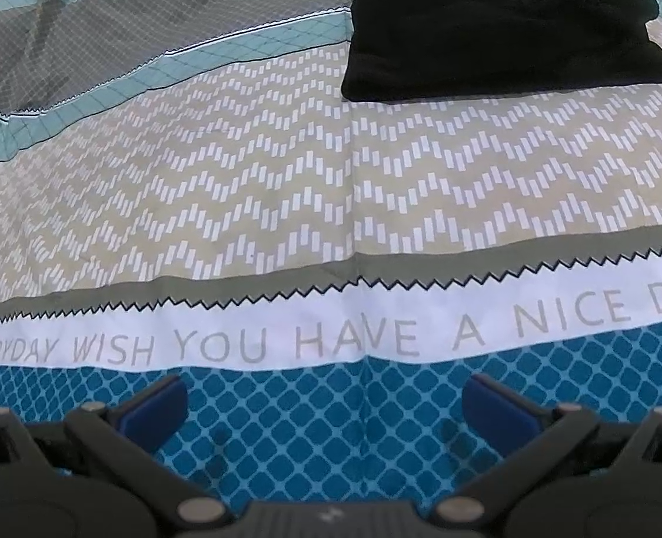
Of the two, the patterned bedspread at (260, 179) and the spot at (372, 323), which is closest to the camera?
Answer: spot at (372, 323)
Quick one: depth of the spot at (519, 181)? [millimeters] Leave out the unit.
Answer: 231
What's the distance between the patterned bedspread at (260, 179) and the spot at (372, 323)? [millimeters] Leave out the unit.
Answer: 135
How far does the spot at (355, 337) lie from the point of view of this shot? [millimeters] Leave out the unit.
Answer: 202
What depth would a depth sensor at the camera report for the spot at (612, 118)? [millimeters] Leave out the unit.
Answer: 241
Give me the range from the camera to the spot at (72, 92). [millimeters] Leave out the unit.
Answer: 514
